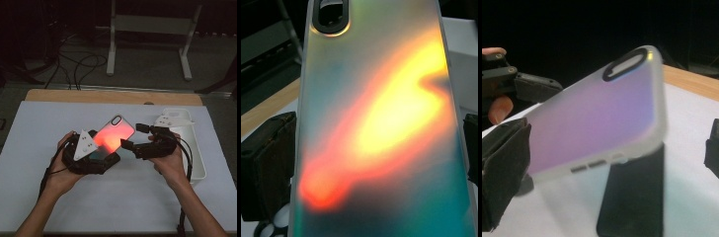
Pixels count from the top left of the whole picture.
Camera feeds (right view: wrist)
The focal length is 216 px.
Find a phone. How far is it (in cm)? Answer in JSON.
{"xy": [631, 197], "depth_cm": 27.8}
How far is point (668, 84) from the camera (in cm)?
48.1
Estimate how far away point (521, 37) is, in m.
1.035
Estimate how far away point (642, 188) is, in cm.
28.5
